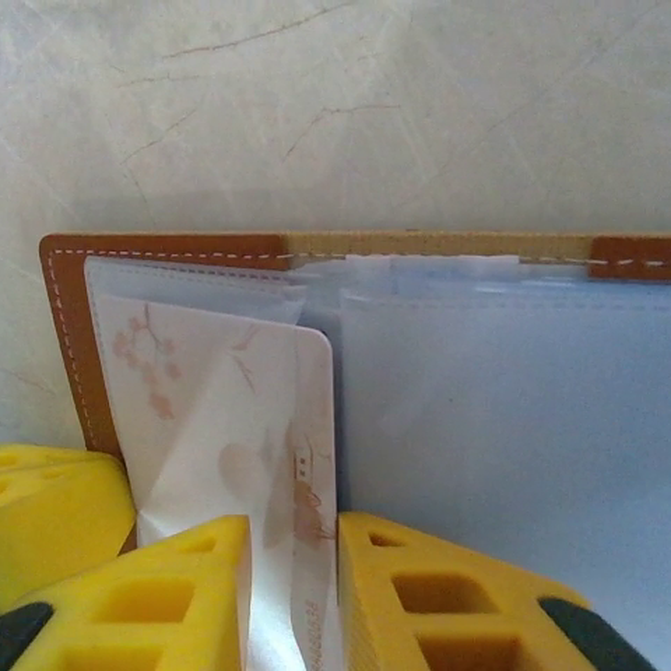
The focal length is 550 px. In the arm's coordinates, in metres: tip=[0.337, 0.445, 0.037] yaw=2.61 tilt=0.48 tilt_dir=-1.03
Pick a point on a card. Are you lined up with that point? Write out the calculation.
Card: at (246, 420)
Going straight down, the gripper lands at: (328, 494)
Gap right in the picture: about -0.020 m
Gap up in the picture: about 0.010 m
Picture right, in the arm's axes = (cos(yaw), sin(yaw)) = (cos(2.61), sin(2.61)) = (-0.862, 0.507)
Picture up, in the arm's axes = (-sin(yaw), cos(yaw)) = (-0.507, -0.862)
Move = gap right * picture right + gap up * picture up = -0.020 * (-0.862, 0.507) + 0.010 * (-0.507, -0.862) = (0.012, -0.019) m
Goal = tip + move = (0.337, 0.445) + (0.012, -0.019) = (0.349, 0.426) m
Distance to move = sqrt(0.012^2 + (-0.019)^2) = 0.022 m
Lined up (within 0.02 m)? 0.022 >= 0.02, so no
